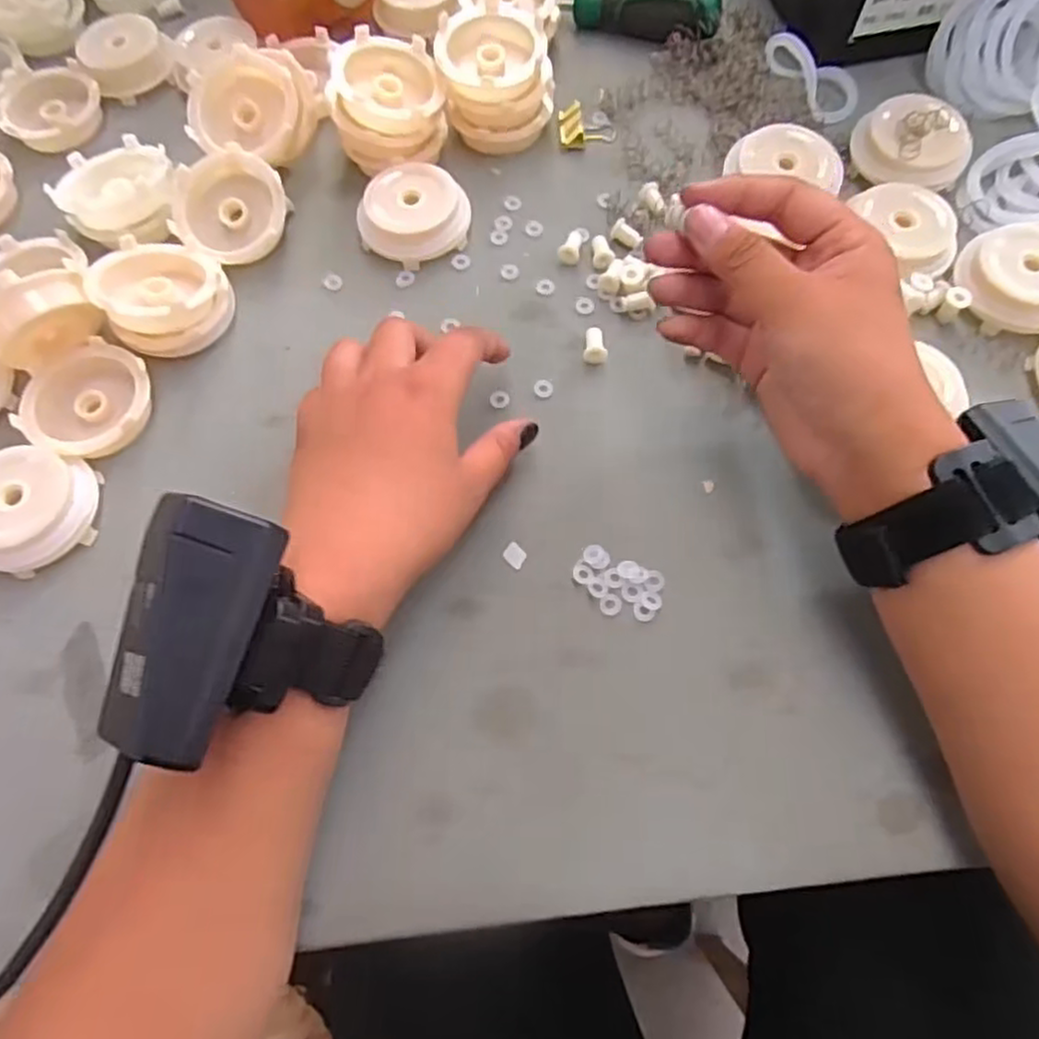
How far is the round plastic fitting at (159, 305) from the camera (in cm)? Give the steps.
Edge pixels: (85, 292), (234, 292)
Actual size ≈ 7.2 cm
Size in pixels = 234 − 85 = 149 px
Focal length ≈ 720 px
Distance from the camera = focal length × actual size / size in pixels = 720 × 7.2 / 149 = 34.8 cm
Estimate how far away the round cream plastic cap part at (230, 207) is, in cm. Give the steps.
Edge pixels: (171, 207), (291, 207)
Actual size ≈ 6.2 cm
Size in pixels = 291 − 171 = 120 px
Distance from the camera = focal length × actual size / size in pixels = 720 × 6.2 / 120 = 37.2 cm
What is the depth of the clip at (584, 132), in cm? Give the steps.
Edge pixels: (557, 130), (613, 131)
Actual size ≈ 3.1 cm
Size in pixels = √((613 − 557)² + (131 − 130)²) = 56 px
Distance from the camera = focal length × actual size / size in pixels = 720 × 3.1 / 56 = 39.9 cm
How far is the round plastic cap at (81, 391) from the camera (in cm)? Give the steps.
Edge pixels: (10, 416), (150, 416)
Actual size ≈ 6.6 cm
Size in pixels = 150 − 10 = 140 px
Distance from the camera = focal length × actual size / size in pixels = 720 × 6.6 / 140 = 33.9 cm
